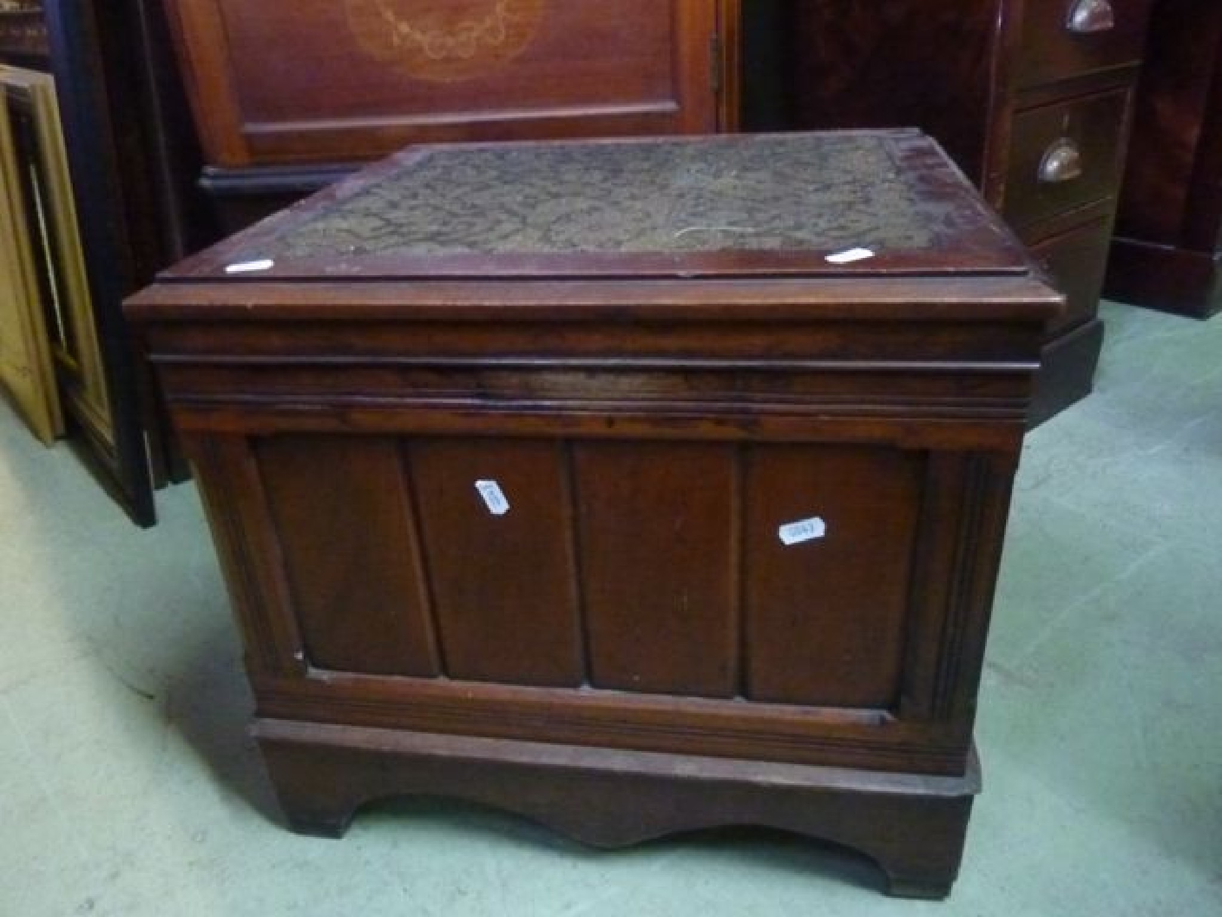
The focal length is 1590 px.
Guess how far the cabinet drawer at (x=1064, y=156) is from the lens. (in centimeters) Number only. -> 145.2
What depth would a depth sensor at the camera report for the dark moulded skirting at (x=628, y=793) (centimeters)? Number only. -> 97.8
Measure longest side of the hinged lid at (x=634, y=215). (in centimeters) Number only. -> 49.3
